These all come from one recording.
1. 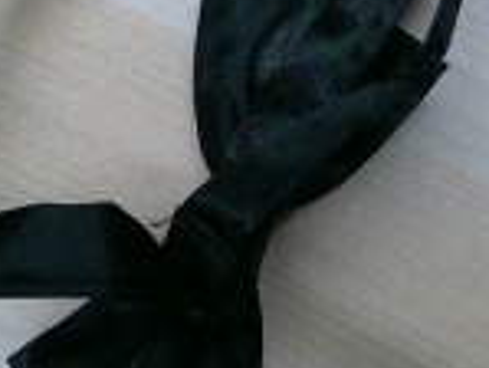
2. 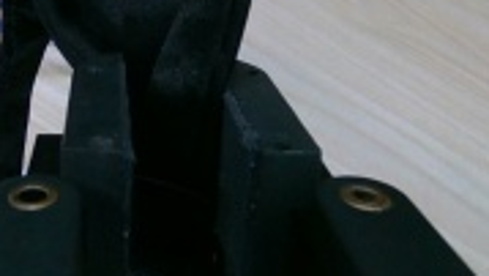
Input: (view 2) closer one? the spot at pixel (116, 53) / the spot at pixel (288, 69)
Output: the spot at pixel (116, 53)
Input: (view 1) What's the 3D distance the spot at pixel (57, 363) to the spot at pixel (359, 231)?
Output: 0.064 metres
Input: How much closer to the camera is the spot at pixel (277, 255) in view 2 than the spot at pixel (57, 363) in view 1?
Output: 0.047 metres
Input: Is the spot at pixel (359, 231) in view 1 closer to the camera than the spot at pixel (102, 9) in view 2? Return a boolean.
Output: false
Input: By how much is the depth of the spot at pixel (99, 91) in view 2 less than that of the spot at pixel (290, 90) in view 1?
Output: 0.048 metres
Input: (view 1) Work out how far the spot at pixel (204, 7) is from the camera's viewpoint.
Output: 0.144 metres
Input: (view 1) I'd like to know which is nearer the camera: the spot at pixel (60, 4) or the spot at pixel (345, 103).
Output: the spot at pixel (345, 103)
